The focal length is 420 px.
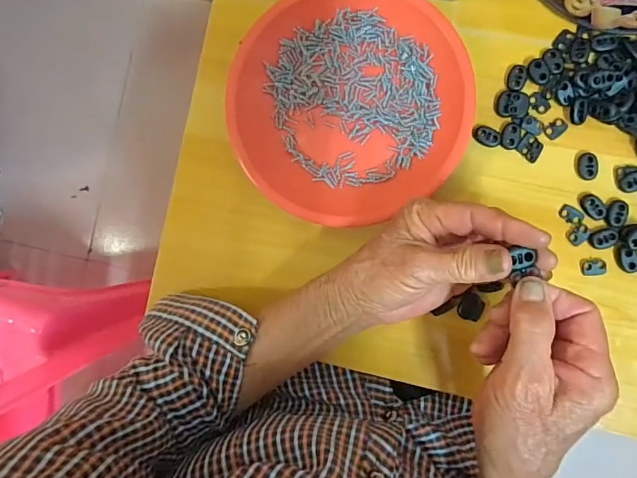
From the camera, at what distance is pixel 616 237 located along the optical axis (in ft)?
1.02

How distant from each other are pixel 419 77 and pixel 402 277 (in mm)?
173

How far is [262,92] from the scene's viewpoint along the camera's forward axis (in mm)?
354

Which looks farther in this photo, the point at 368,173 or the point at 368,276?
the point at 368,173

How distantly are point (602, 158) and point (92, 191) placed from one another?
946 millimetres

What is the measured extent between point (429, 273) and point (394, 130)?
0.14m

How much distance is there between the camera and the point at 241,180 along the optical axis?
37.3 cm

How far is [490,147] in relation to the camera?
0.33 meters

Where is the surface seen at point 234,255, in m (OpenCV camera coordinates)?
(-0.072, 0.013, 0.387)

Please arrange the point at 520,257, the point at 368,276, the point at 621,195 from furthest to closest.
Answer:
1. the point at 621,195
2. the point at 368,276
3. the point at 520,257

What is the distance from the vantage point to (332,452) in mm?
292

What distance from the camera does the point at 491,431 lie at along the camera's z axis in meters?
0.24

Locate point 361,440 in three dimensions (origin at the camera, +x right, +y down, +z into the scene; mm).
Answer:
(32, 141, 312)

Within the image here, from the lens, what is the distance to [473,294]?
339 millimetres

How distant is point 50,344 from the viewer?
2.077 feet

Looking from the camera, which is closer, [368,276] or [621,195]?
[368,276]

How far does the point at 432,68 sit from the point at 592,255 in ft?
0.65

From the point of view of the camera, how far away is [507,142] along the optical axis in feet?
1.06

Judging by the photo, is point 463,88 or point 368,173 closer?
point 463,88

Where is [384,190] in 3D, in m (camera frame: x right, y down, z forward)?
(0.055, -0.040, 0.341)

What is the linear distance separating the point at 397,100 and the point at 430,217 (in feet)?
0.40

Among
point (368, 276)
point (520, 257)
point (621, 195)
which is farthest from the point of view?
point (621, 195)

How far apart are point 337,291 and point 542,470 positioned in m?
0.16
